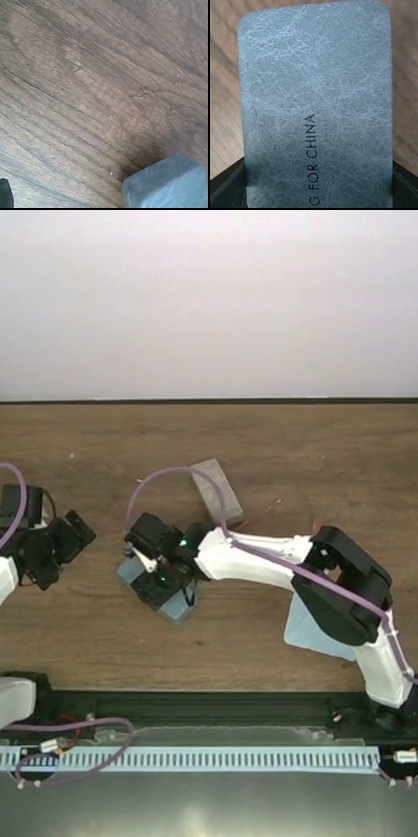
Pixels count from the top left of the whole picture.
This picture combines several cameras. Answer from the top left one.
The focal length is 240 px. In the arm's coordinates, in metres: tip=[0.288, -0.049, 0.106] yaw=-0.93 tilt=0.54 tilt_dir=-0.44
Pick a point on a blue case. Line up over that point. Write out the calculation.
Blue case: pixel (169, 200)
Where the gripper would land: (62, 129)
Gap right in the image: about 0.069 m
Gap up in the image: about -0.056 m
Image right, in the arm's axes = (cos(yaw), sin(yaw)) = (cos(-0.93), sin(-0.93)) = (0.598, -0.802)
Image up, in the arm's axes = (-sin(yaw), cos(yaw)) = (0.802, 0.598)
Move = gap right * image right + gap up * image up = 0.069 * (0.598, -0.802) + (-0.056) * (0.802, 0.598) = (-0.004, -0.089) m
Target = tip + move = (0.288, -0.049) + (-0.004, -0.089) = (0.284, -0.138) m
Length of the move = sqrt((-0.004)^2 + (-0.089)^2) = 0.089 m
Lined up before moving (within 0.02 m)? 0.089 >= 0.02, so no
